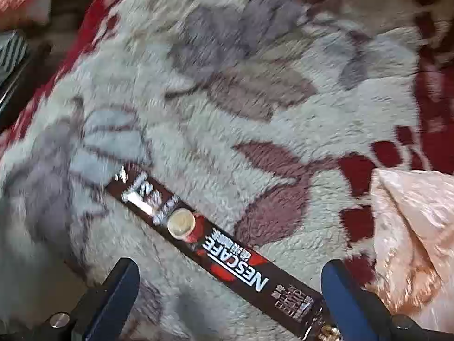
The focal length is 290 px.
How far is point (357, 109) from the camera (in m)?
0.181
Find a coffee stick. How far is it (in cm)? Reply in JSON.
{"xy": [220, 256], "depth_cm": 14.9}
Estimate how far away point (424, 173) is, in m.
0.134
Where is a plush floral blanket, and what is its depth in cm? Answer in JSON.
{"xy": [280, 107], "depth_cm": 18.6}
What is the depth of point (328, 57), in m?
0.191
